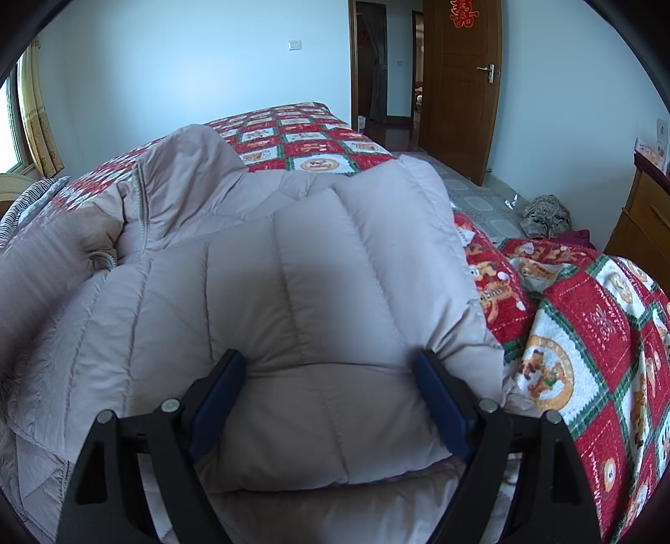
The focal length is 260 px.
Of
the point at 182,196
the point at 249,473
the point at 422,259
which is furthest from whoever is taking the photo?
the point at 182,196

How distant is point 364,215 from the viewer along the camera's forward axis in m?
0.132

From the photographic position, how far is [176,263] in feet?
0.434

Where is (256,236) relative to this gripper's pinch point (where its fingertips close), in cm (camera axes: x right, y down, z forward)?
(-4.3, -6.6, 1.4)

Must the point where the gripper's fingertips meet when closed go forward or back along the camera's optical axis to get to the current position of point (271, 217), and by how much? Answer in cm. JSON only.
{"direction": "forward", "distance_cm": 2.7}

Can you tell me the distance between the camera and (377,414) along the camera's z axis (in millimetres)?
84

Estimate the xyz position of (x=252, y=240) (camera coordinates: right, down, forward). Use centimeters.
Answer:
(-4.3, -2.6, 14.0)

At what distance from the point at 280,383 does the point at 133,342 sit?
7.7 centimetres

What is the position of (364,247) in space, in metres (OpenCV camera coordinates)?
(0.019, -0.019, 0.125)

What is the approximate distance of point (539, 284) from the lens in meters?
0.162

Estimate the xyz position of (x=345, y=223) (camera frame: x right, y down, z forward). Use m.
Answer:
(0.010, -0.034, 0.135)

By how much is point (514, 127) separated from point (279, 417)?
206.8cm

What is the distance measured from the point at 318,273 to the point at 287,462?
0.083 m

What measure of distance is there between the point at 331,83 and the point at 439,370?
6.995 ft

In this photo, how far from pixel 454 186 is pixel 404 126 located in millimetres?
1685

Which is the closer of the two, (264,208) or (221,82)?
(264,208)

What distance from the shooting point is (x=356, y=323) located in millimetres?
106

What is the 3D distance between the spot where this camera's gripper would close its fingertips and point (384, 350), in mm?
38

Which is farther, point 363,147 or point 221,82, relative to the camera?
point 221,82

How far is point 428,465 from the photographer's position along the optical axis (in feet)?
0.244

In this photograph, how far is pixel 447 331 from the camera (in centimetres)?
10.2

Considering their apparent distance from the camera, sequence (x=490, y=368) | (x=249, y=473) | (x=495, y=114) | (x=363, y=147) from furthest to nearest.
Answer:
1. (x=495, y=114)
2. (x=363, y=147)
3. (x=490, y=368)
4. (x=249, y=473)

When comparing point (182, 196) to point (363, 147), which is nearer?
point (182, 196)

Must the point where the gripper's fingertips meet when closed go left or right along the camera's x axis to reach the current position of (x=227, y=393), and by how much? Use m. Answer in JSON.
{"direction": "left", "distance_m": 0.037}

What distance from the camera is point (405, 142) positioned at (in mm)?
2316

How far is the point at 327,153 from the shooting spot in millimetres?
352

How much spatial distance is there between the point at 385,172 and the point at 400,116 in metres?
3.735
